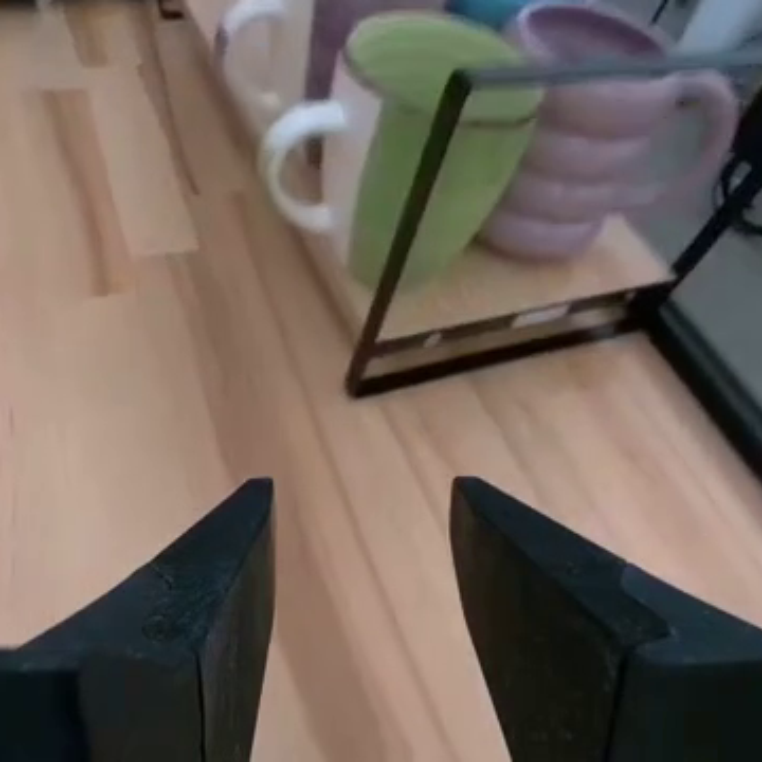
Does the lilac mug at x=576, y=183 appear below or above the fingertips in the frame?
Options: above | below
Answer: above
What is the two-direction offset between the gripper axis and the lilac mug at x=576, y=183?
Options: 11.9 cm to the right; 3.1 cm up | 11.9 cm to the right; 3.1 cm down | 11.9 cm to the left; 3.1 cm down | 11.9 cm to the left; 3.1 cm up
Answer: 11.9 cm to the right; 3.1 cm up
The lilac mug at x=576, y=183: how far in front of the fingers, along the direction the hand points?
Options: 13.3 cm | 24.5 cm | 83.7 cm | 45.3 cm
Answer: 24.5 cm
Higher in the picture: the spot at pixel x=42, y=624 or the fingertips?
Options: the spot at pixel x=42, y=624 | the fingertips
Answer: the fingertips
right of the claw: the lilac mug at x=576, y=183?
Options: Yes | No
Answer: Yes
